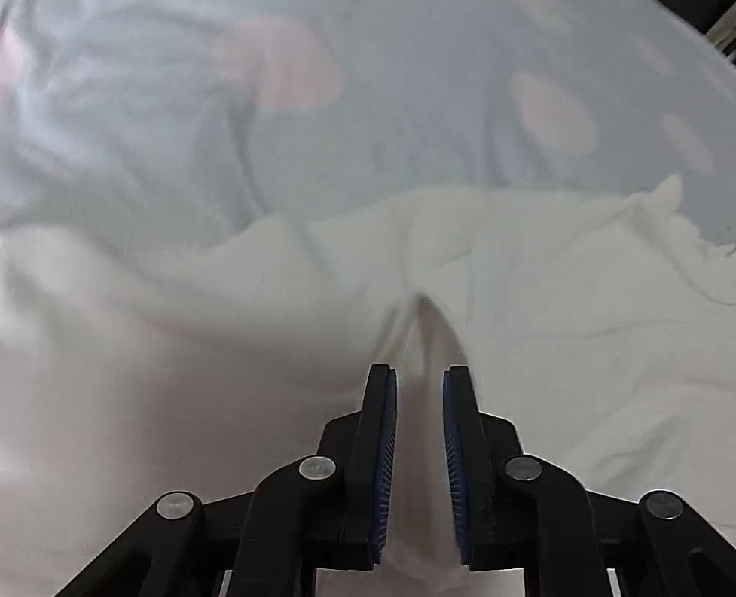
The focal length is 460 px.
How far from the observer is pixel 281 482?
0.07 metres

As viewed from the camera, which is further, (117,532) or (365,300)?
(365,300)

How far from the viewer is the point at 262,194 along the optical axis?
176 mm

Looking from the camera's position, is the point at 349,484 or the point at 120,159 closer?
the point at 349,484

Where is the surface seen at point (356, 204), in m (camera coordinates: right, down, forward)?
(-0.005, -0.038, 0.188)

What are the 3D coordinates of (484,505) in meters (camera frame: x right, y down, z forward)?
(0.019, 0.036, 0.072)

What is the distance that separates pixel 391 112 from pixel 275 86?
0.06 m

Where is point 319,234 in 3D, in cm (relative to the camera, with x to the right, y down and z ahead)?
(-1.8, -2.4, 17.5)

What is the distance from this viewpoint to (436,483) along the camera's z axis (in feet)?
0.48

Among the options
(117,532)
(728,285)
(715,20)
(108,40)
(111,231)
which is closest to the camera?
(117,532)

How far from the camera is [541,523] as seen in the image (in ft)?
0.20

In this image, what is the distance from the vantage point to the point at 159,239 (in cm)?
15.7

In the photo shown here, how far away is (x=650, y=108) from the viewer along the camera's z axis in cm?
32.2

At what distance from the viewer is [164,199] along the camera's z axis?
0.16 metres

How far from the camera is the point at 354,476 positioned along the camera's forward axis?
0.265 feet

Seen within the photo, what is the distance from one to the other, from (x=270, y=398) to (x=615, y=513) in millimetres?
110

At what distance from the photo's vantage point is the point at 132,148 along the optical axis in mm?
166

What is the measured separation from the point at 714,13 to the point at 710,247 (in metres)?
1.50

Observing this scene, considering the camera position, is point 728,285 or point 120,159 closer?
point 120,159

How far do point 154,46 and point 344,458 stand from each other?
209 millimetres

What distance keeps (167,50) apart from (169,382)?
6.19 inches

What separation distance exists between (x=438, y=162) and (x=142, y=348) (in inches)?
6.00

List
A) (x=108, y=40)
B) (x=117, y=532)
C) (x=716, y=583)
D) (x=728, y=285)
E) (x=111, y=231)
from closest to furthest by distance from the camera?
(x=716, y=583)
(x=117, y=532)
(x=111, y=231)
(x=108, y=40)
(x=728, y=285)
